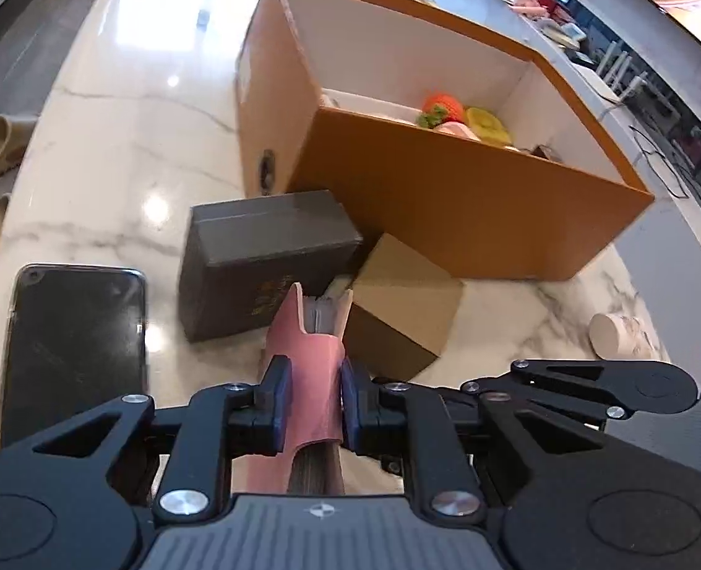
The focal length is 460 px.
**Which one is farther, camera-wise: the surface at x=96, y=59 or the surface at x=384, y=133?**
surface at x=96, y=59

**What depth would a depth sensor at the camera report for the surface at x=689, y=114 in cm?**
116.3

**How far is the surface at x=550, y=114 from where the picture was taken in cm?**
40.9

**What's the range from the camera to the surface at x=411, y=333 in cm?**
23.4

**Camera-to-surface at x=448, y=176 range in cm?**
24.5

